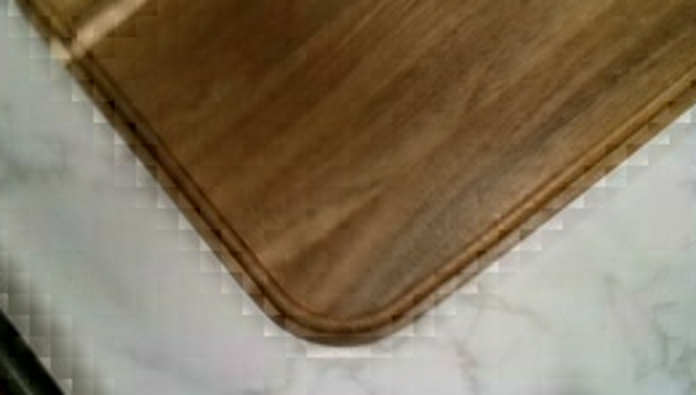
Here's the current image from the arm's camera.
The point at column 604, row 252 to the point at column 262, row 84, how far?
a. 12.5 centimetres
b. 19.9 centimetres
=> b
Work out how far the point at column 513, row 54 is from the camera's viewpoint.
a. 20.9 centimetres
b. 42.6 centimetres
=> b
Give the 3D distance separating the point at column 649, row 76 and the point at column 609, row 204.
a. 6.8 centimetres
b. 4.3 centimetres
=> a
